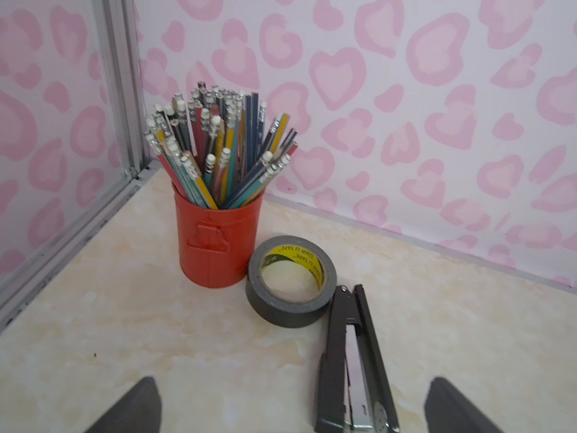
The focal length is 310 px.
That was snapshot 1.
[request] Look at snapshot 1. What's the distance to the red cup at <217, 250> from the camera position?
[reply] 32.5 cm
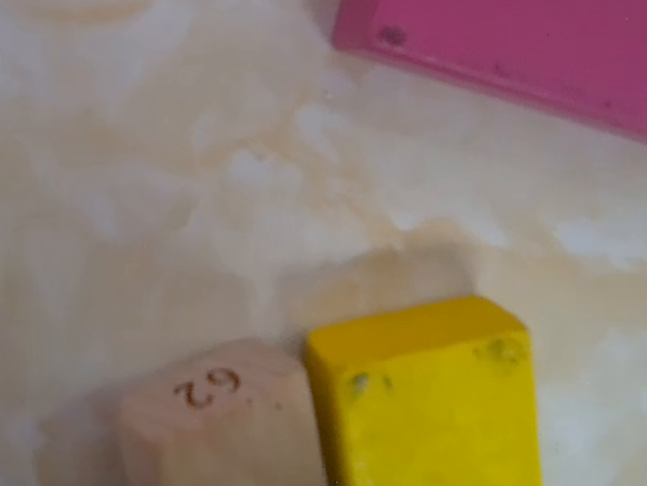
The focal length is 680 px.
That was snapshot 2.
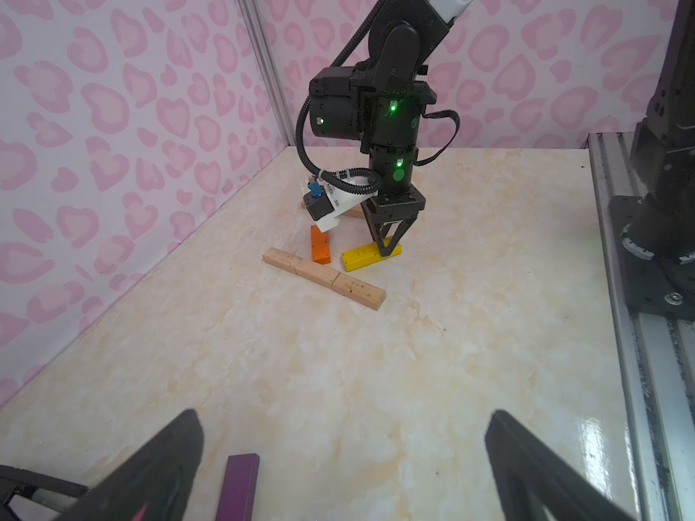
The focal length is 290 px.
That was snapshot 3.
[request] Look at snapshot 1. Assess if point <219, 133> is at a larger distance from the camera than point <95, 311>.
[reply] no
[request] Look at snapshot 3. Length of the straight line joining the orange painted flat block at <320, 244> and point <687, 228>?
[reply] 44.9 cm
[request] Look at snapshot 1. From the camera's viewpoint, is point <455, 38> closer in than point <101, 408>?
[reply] no
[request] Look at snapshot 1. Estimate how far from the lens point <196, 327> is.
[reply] 32.9 cm
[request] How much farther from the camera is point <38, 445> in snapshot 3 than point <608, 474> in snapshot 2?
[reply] 22.2 cm
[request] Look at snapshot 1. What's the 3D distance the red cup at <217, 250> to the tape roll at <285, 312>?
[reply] 9.6 cm
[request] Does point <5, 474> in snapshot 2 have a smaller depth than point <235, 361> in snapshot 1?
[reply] yes
